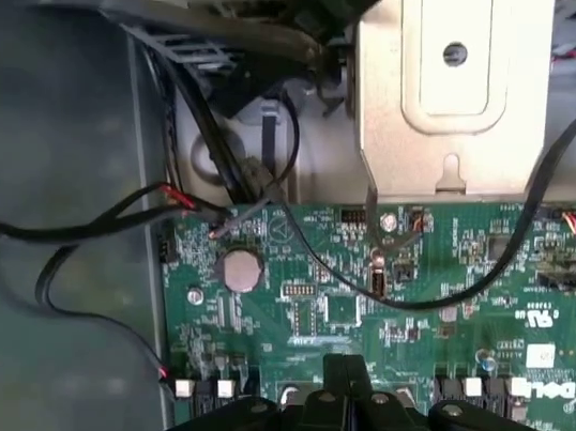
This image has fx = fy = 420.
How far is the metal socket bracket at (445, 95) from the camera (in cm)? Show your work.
True size ≈ 4.9 cm
Edge pixels: (357, 95), (546, 95)
Size in the image = 546 − 357 = 189 px
Depth = focal length × true size / size in the image = 420 × 4.9 / 189 = 10.9 cm
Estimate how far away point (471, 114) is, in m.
0.11
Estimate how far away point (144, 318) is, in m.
0.20
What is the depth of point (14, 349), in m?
0.12
